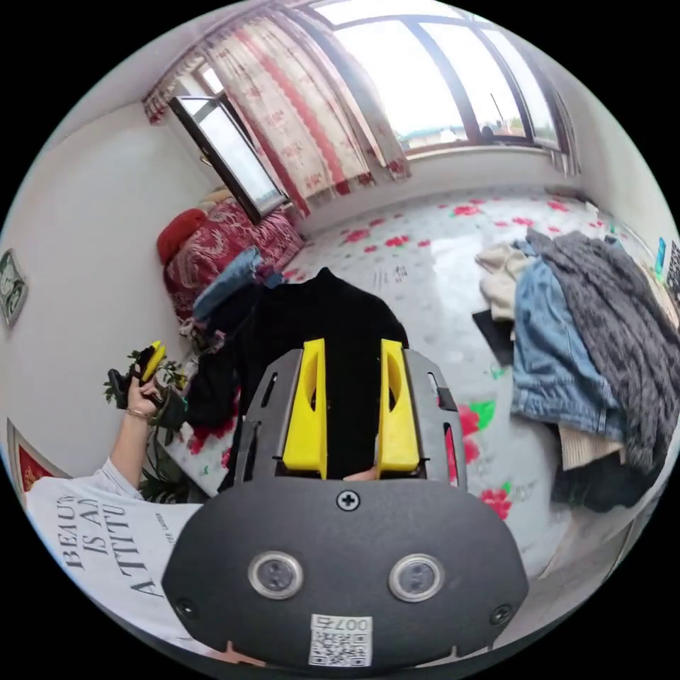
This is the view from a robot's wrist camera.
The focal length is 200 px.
the spot at pixel column 504, row 348 distance to camera (metres) = 0.49
depth of the floral bed at column 439, row 255 (metres) = 0.93
camera-to-spot at pixel column 388, row 229 distance (metres) = 1.40
lens-to-spot at pixel column 465, row 363 distance (metres) = 0.54
closer: the spot at pixel column 413, row 173 or the spot at pixel column 421, row 312 = spot at pixel column 421, row 312
the spot at pixel column 171, row 258 depth from viewpoint (metres) = 1.26
the spot at pixel column 507, row 313 camera distance (metres) = 0.51
real distance the floral bed at column 439, row 255 to the spot at pixel column 465, row 363 (metres) = 0.69
